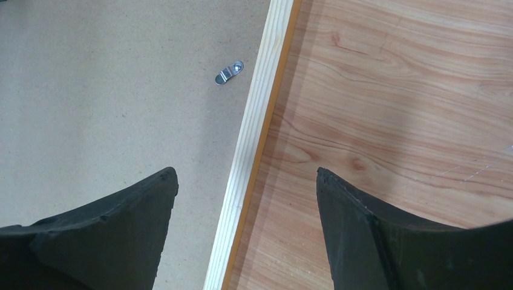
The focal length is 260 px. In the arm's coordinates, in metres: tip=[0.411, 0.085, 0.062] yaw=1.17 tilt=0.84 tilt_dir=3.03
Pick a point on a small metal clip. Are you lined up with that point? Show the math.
Small metal clip: at (230, 70)
Spot straight below the gripper: (264, 163)
Offset right in the image ≈ -0.021 m
Offset up in the image ≈ 0.066 m
Image right, in the arm's axes = (cos(yaw), sin(yaw)) = (cos(1.17), sin(1.17)) = (0.390, 0.921)
Image up, in the arm's axes = (-sin(yaw), cos(yaw)) = (-0.921, 0.390)
Move = offset right × image right + offset up × image up = -0.021 × (0.390, 0.921) + 0.066 × (-0.921, 0.390) = (-0.069, 0.006) m
Goal = tip + move = (0.411, 0.085) + (-0.069, 0.006) = (0.342, 0.091) m
Distance to move = √((-0.069)² + 0.006²) = 0.069 m
Lined up (within 0.02 m)? 0.069 ≥ 0.02, so no
